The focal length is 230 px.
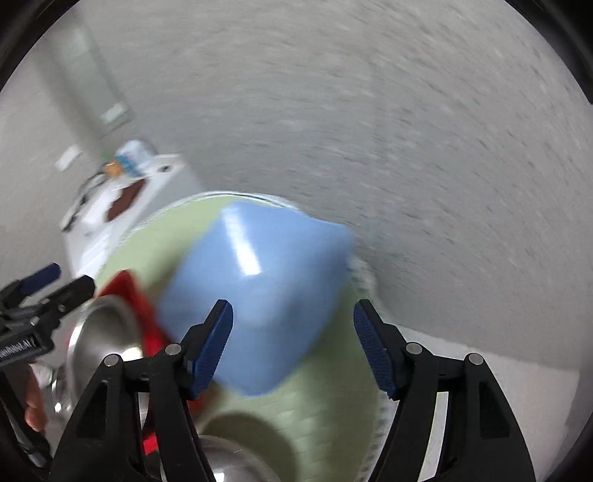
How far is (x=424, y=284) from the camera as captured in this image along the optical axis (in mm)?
577

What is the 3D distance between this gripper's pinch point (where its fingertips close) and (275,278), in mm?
104

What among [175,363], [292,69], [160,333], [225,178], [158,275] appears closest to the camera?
[175,363]

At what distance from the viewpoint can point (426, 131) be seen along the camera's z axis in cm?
25.3

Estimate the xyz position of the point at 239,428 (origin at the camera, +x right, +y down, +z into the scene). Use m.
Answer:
(-0.051, 0.182, 0.170)

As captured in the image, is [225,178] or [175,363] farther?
[225,178]

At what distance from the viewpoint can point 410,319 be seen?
33.28 inches

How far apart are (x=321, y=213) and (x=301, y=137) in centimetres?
22.1

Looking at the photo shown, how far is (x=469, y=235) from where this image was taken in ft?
1.15

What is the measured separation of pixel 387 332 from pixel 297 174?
45.1 cm

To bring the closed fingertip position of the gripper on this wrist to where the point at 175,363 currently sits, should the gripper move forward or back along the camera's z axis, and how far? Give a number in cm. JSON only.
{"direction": "back", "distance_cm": 6.6}

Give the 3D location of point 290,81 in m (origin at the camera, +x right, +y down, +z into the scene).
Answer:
(-0.001, -0.262, 0.293)

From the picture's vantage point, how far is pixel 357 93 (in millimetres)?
262

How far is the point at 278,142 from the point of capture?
42.8 cm

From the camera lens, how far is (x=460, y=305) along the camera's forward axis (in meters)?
0.55

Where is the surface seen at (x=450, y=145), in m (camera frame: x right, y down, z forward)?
(0.231, -0.145, 0.245)

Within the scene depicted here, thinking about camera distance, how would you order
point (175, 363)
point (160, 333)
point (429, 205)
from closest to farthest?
point (175, 363), point (160, 333), point (429, 205)

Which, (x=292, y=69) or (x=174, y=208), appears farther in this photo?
(x=174, y=208)

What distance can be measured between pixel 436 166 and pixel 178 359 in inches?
15.17

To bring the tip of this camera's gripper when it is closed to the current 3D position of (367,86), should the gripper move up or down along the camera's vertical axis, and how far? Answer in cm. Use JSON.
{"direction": "up", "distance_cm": 25.7}

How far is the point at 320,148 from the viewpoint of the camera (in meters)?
0.39

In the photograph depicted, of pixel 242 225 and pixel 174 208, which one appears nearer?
pixel 242 225

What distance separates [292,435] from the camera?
156mm

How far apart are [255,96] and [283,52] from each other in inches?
4.47

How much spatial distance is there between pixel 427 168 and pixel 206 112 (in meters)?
0.47

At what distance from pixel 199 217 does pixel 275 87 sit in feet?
0.84

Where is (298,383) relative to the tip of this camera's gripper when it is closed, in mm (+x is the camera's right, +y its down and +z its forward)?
(7, 93, 56)
